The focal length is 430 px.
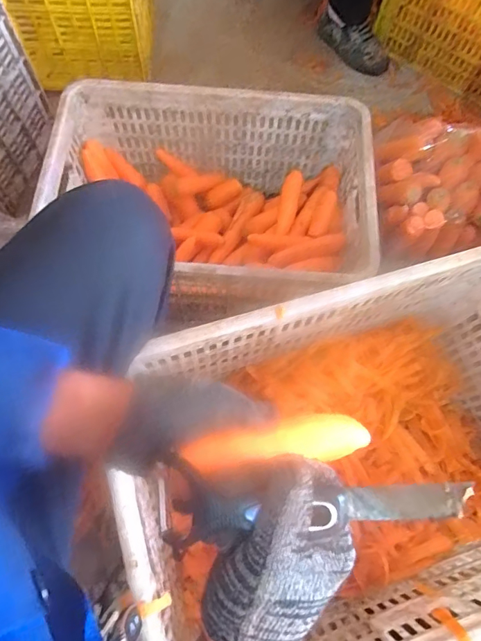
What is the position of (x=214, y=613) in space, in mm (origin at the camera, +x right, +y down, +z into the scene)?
(-15, 175, 257)

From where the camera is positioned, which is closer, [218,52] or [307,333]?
[307,333]

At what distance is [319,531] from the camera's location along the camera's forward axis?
10.30 inches

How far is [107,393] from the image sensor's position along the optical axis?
0.314 metres

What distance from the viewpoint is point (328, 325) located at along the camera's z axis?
67.7 centimetres

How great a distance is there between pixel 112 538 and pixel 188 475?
0.504 m

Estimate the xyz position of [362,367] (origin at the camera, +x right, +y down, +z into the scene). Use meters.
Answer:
(0.211, 0.081, 0.750)

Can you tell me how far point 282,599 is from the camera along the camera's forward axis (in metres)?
0.244

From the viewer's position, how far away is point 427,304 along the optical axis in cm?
74.9

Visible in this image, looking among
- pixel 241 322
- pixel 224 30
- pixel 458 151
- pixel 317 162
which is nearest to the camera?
pixel 241 322

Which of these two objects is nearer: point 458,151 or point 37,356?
point 37,356

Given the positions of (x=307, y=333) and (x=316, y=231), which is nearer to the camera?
(x=307, y=333)

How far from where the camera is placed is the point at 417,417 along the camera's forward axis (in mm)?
758

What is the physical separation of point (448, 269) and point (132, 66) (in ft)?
2.743

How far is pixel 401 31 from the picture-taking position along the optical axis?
1.095m

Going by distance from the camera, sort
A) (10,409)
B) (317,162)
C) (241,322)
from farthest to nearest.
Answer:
1. (317,162)
2. (241,322)
3. (10,409)

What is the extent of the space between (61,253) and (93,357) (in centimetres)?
10.6

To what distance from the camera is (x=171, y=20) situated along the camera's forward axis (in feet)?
3.612

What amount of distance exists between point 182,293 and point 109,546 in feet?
1.368

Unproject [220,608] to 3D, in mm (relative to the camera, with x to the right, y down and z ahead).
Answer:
(-12, 169, 254)

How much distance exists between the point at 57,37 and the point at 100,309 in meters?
0.848

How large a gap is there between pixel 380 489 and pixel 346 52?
1227 millimetres

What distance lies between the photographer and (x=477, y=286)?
686mm
